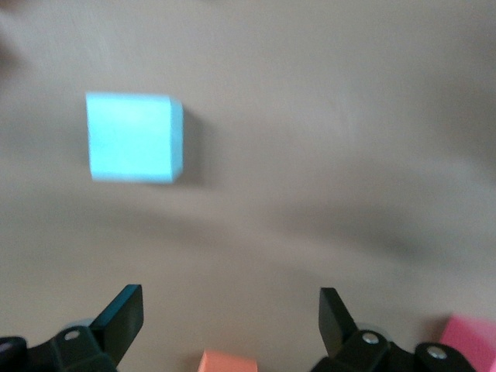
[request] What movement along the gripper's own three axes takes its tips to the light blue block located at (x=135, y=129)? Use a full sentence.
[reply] Relative to the gripper's fingertips, the light blue block located at (x=135, y=129) is positioned 7.3 cm left, 10.0 cm up and 6.0 cm forward.
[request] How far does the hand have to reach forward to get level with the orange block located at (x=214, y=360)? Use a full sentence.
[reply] Along the tool axis, the orange block located at (x=214, y=360) sits beyond the tool tip by 14.3 cm.
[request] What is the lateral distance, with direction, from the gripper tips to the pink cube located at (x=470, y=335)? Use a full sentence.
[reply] Seen from the wrist camera, the pink cube located at (x=470, y=335) is offset from the fingertips by 24.0 cm right.
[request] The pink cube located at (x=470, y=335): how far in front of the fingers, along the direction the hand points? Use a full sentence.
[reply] Along the tool axis, the pink cube located at (x=470, y=335) sits beyond the tool tip by 13.9 cm.
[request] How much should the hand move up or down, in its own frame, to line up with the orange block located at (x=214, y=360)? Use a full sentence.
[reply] The up/down offset of the orange block located at (x=214, y=360) from the tool axis, in the gripper's frame, is 13.4 cm down.
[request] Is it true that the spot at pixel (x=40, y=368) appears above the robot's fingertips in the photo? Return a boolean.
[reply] False.
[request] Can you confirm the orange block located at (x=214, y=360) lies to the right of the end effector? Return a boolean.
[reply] False
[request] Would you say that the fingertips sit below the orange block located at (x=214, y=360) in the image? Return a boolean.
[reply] False.
